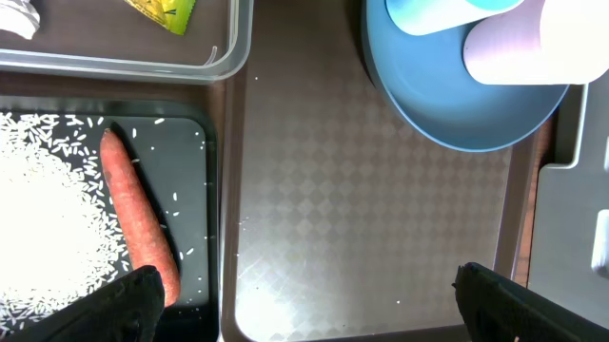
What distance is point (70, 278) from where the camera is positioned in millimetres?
227

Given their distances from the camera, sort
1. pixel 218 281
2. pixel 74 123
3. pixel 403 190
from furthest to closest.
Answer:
pixel 403 190 > pixel 218 281 > pixel 74 123

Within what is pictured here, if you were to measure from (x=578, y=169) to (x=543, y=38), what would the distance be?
0.546 feet

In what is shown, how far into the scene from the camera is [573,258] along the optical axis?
30.3cm

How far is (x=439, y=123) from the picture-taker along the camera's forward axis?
0.274 m

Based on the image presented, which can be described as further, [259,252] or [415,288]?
[415,288]

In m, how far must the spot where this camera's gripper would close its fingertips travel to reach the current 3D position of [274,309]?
0.198

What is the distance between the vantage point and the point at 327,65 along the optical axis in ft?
0.836

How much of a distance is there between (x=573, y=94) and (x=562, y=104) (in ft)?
0.051

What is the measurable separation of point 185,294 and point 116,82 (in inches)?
6.75

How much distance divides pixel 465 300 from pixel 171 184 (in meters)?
0.212

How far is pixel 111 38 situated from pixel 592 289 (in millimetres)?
462

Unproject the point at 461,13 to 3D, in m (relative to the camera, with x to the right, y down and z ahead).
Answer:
(0.100, -0.101, 0.197)

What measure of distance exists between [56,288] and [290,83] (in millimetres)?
234

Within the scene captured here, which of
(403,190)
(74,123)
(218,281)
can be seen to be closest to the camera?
(74,123)

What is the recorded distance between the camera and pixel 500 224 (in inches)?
12.71

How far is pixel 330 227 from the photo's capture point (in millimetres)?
274

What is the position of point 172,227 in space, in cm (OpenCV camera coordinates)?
(-10.5, 4.4, 24.1)

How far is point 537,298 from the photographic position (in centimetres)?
6.7

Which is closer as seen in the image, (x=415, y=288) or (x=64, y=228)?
(x=64, y=228)

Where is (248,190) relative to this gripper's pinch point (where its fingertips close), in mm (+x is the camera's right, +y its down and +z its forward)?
(-46, -18, 156)

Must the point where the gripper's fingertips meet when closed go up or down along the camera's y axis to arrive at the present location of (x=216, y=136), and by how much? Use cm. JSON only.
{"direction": "up", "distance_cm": 6.1}

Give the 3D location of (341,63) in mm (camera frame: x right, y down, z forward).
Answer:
(28, -90, 258)

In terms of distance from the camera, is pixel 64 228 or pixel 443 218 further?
pixel 443 218

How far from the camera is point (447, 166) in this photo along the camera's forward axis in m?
0.297

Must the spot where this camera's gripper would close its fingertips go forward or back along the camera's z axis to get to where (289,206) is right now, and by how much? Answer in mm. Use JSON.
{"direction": "forward", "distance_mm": 167}

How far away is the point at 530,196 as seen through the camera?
13.06 inches
